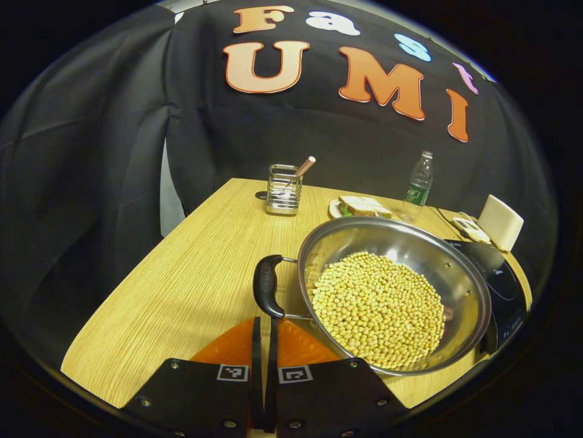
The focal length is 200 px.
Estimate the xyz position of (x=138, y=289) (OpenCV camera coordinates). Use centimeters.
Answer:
(-19.0, 10.3, 17.5)

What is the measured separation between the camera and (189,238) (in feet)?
0.950

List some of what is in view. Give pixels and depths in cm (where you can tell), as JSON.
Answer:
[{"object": "sandwich", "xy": [362, 207], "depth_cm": 41.7}, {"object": "water bottle", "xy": [418, 182]}, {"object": "pot", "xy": [393, 292], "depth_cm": 23.0}, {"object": "induction cooktop", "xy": [501, 286]}, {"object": "wooden table", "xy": [189, 286], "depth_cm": 20.6}, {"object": "wire utensil holder", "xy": [283, 188]}]

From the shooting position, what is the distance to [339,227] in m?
0.286

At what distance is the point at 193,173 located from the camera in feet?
2.232

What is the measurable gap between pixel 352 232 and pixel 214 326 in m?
0.245

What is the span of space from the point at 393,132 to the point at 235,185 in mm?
609

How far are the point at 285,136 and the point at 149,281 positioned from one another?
2.154 ft

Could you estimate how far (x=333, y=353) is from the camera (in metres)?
0.089

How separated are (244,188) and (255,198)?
0.242 feet

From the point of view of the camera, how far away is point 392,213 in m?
0.404

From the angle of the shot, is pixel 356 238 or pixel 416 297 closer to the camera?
pixel 416 297

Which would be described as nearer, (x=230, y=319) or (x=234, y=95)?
(x=230, y=319)

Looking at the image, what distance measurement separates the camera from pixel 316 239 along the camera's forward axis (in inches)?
9.81

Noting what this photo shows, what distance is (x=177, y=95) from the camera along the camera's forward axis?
503mm

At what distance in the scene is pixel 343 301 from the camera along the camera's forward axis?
212 millimetres

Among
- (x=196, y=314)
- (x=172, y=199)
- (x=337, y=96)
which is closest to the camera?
(x=196, y=314)

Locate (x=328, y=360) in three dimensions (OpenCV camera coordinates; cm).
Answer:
(2.5, 8.9, 8.1)
